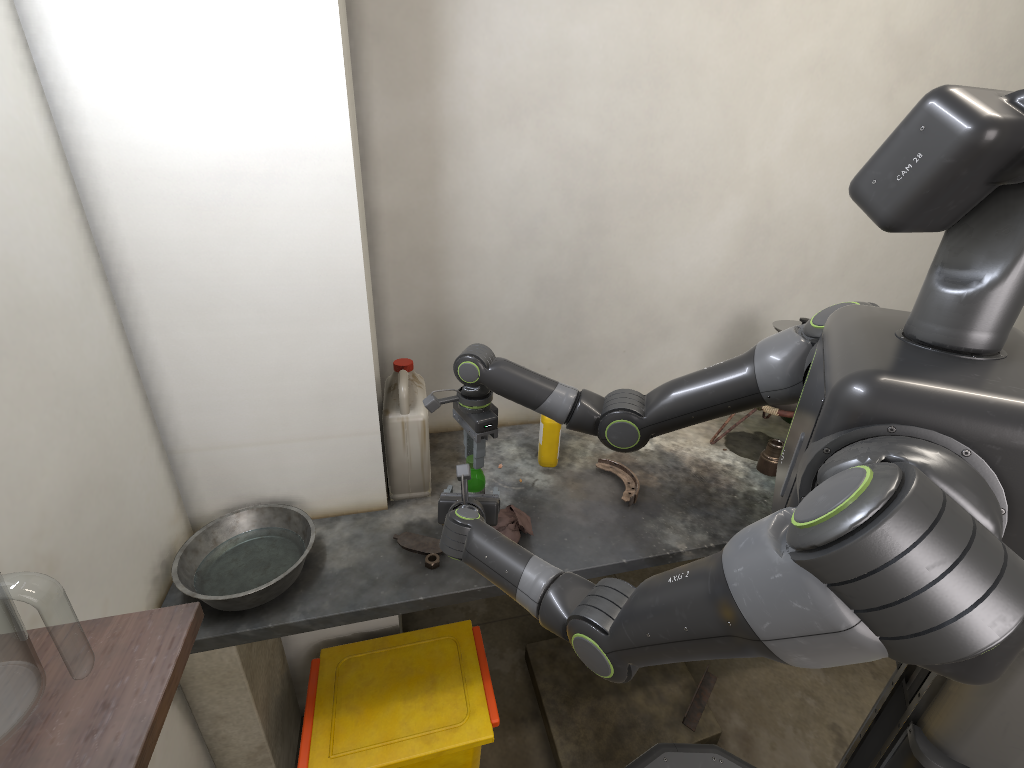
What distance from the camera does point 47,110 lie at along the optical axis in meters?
0.67

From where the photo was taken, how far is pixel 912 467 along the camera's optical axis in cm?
30.0

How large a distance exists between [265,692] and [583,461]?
3.100 feet

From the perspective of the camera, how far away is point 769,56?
121.7cm

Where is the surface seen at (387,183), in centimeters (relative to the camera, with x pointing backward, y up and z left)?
(-112.3, 48.1, 29.9)

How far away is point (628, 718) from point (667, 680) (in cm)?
18.4

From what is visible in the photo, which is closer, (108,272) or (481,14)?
(108,272)

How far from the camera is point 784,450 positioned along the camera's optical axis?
618 millimetres

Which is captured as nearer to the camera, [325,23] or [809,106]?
[325,23]

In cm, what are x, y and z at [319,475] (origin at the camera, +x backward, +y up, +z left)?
(-104.4, -20.4, 42.9)

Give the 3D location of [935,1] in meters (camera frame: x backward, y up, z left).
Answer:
(-1.263, 1.032, -1.143)

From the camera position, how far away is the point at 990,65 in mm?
1386

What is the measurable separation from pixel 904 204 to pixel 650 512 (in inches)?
35.49

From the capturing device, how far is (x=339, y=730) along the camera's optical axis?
3.398 ft

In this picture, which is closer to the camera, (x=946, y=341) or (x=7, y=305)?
(x=946, y=341)

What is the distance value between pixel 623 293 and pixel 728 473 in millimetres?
598

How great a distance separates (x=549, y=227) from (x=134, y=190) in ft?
2.89

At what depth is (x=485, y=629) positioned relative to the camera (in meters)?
1.65

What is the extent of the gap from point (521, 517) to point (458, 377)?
0.41 metres

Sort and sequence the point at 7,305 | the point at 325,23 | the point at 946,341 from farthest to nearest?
the point at 325,23 → the point at 7,305 → the point at 946,341

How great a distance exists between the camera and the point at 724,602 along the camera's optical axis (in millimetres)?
376

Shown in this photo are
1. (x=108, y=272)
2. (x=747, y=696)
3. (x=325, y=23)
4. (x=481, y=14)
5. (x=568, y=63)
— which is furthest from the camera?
(x=747, y=696)

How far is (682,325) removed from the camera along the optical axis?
151.1 centimetres
